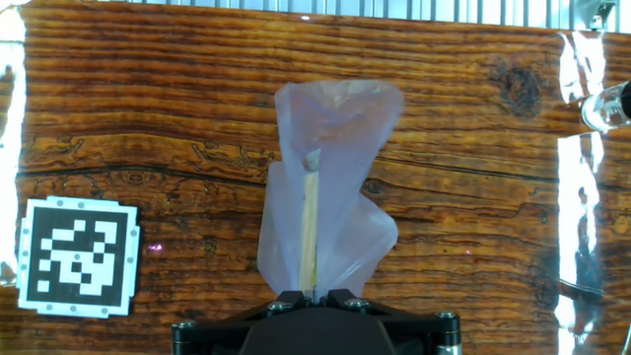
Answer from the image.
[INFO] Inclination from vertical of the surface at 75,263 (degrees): 88
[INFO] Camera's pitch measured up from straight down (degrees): 3
